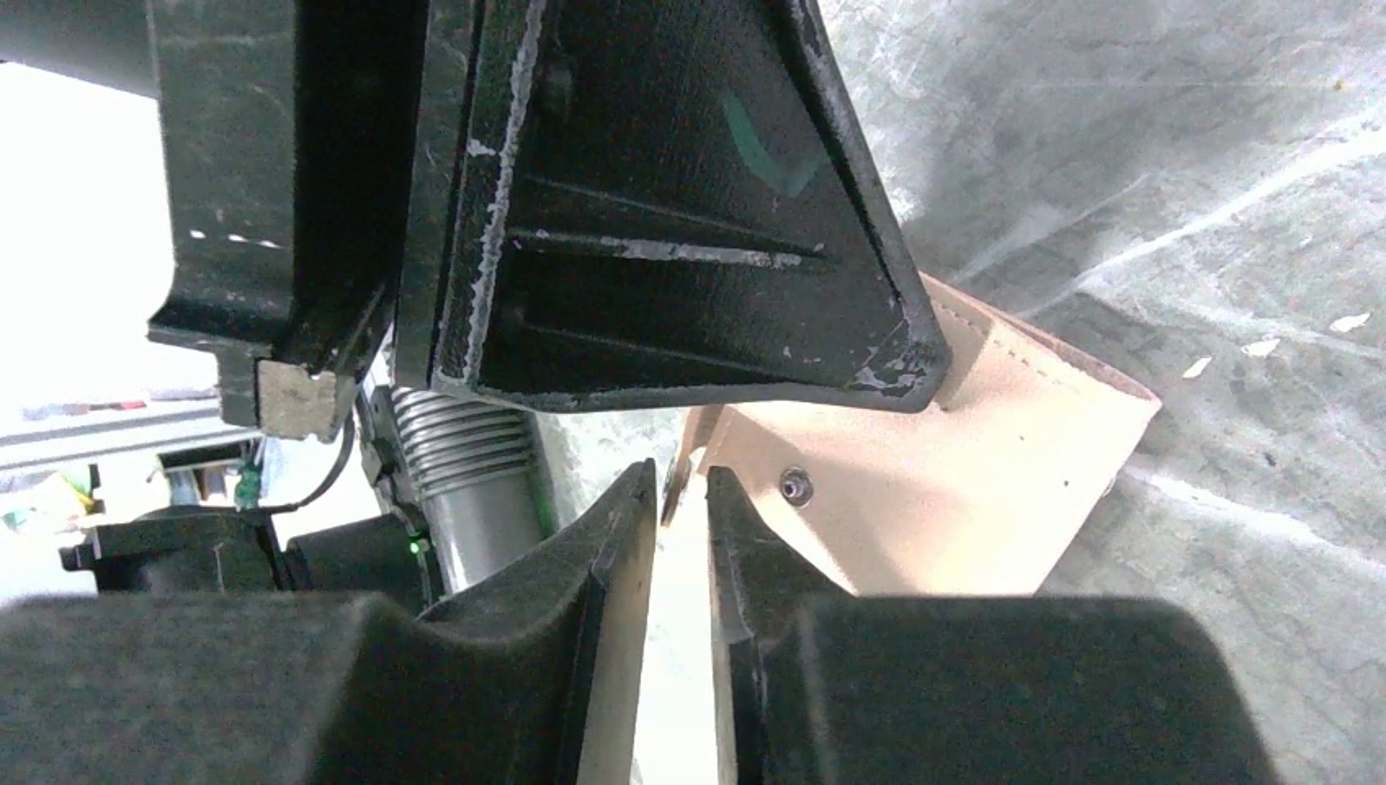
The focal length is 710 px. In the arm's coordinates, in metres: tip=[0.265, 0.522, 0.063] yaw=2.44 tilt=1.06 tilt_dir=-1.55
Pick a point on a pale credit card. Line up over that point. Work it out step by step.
Pale credit card: at (932, 475)
Spot straight below the gripper: (815, 447)
Offset right in the image ≈ 0.045 m
Offset up in the image ≈ 0.006 m, after correcting for the viewing angle (in raw pixels, the point is below the landing spot)
Image right, in the arm's axes = (cos(yaw), sin(yaw)) = (cos(2.44), sin(2.44)) = (-0.764, 0.645)
Image up, in the arm's axes = (-sin(yaw), cos(yaw)) = (-0.645, -0.764)
Move = offset right · image right + offset up · image up = 0.045 · (-0.764, 0.645) + 0.006 · (-0.645, -0.764) = (-0.038, 0.024) m
New position = tip + move = (0.265, 0.522) + (-0.038, 0.024) = (0.227, 0.546) m
Length of the move = √((-0.038)² + 0.024²) = 0.045 m
Lined up before moving (within 0.02 m)? 0.045 ≥ 0.02, so no
